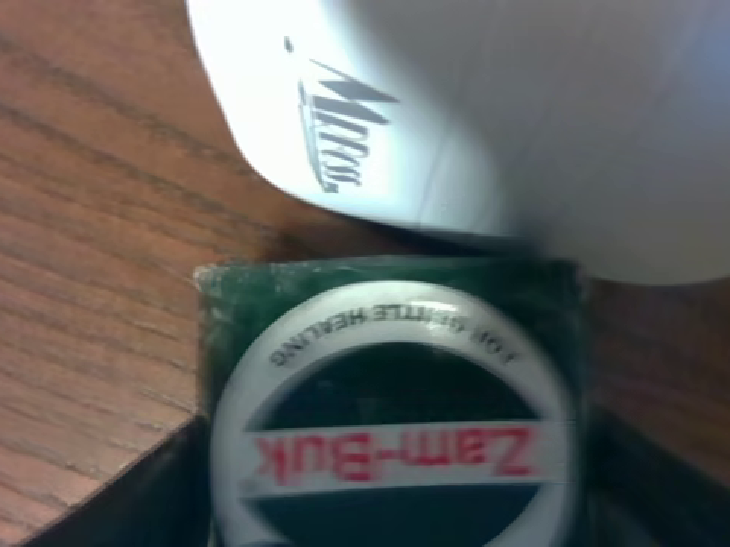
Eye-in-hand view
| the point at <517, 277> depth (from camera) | 0.080 meters |
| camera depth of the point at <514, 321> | 0.078 meters |
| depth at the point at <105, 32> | 0.114 meters |
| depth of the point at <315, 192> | 0.091 meters |
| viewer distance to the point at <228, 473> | 0.075 meters |
